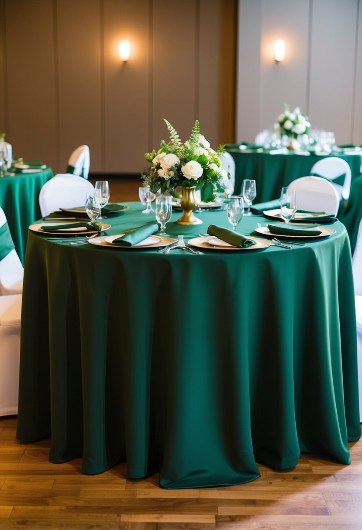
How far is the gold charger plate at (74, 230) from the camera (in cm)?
249.8
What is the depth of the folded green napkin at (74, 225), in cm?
253.9
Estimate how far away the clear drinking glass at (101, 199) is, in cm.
268.4
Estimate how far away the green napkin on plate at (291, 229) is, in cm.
240.8
